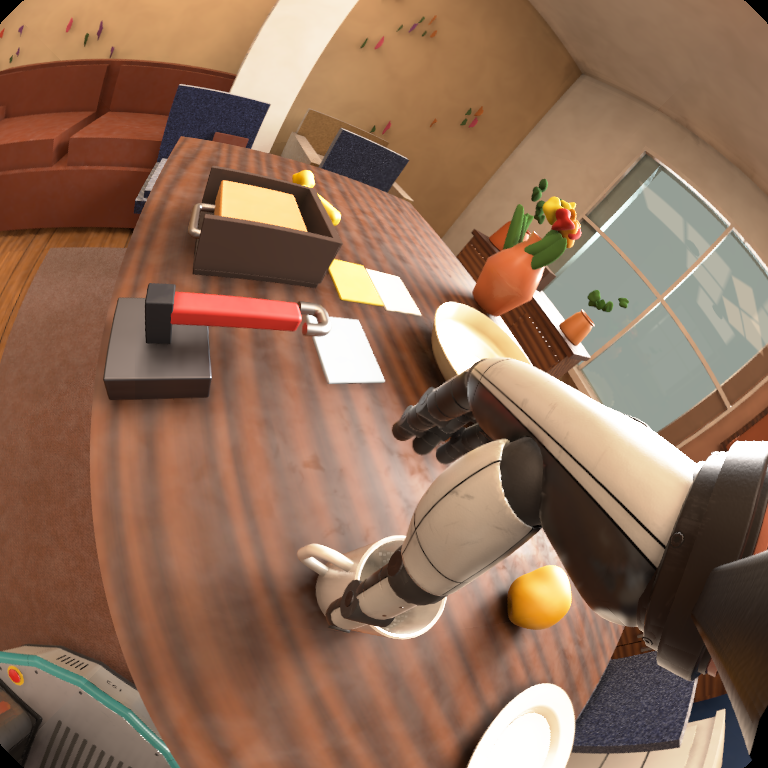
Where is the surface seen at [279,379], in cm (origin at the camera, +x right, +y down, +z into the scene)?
(-13.3, -0.6, 39.1)

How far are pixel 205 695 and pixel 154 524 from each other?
0.545 feet

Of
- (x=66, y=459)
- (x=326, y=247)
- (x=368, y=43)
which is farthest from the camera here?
(x=368, y=43)

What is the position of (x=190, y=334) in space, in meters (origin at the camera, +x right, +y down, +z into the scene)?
(-0.216, -0.055, 0.307)

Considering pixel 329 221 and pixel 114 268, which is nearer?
pixel 329 221

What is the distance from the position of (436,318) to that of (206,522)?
50.4cm

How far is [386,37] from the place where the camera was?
4.701 ft

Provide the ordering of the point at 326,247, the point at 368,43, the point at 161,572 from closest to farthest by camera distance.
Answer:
the point at 161,572 < the point at 326,247 < the point at 368,43

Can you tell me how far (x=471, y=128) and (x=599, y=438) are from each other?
143.18 inches

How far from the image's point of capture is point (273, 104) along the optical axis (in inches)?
45.27

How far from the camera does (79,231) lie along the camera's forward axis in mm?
1042

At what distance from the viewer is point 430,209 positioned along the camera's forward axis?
328.7 centimetres

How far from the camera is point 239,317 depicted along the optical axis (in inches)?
11.86

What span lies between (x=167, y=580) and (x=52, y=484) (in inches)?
35.99

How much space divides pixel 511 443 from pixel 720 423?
2.889 metres

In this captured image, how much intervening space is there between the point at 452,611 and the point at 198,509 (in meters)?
0.315

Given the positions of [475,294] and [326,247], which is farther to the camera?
[475,294]

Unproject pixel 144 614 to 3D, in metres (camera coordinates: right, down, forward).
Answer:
(-0.204, 0.197, 0.164)

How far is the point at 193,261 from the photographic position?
0.413 m

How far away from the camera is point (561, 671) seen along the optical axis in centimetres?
31.3

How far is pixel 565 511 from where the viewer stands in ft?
0.238

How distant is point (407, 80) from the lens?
6.059 ft

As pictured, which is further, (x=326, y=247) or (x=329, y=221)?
(x=329, y=221)
